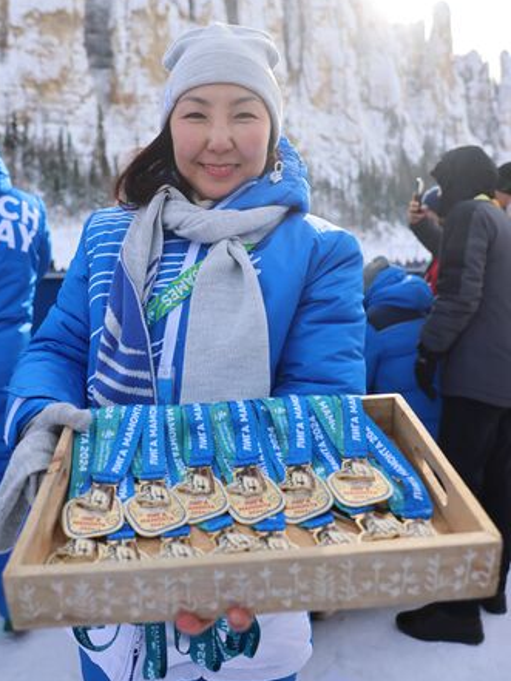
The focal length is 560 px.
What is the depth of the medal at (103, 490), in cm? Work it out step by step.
Opposite edges: (120, 411), (96, 539)
Real size ≈ 16.2 cm
Apparent size = √((120 − 96)² + (539 − 411)²) = 130 px
Distance = focal length × real size ÷ apparent size = 560 × 16.2 ÷ 130 = 69.8 cm
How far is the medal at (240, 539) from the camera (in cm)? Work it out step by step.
Opposite edges: (216, 547), (261, 544)
Real size ≈ 4.9 cm
Apparent size = √((261 − 216)² + (547 − 544)²) = 45 px
Distance = focal length × real size ÷ apparent size = 560 × 4.9 ÷ 45 = 61.0 cm
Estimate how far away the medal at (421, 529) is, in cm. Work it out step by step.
Opposite edges: (403, 531), (435, 531)
Real size ≈ 3.6 cm
Apparent size = 435 − 403 = 32 px
Distance = focal length × real size ÷ apparent size = 560 × 3.6 ÷ 32 = 63.0 cm
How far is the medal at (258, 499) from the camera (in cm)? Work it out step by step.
Opposite edges: (251, 465), (251, 526)
Real size ≈ 7.3 cm
Apparent size = 526 − 465 = 61 px
Distance = focal length × real size ÷ apparent size = 560 × 7.3 ÷ 61 = 67.0 cm
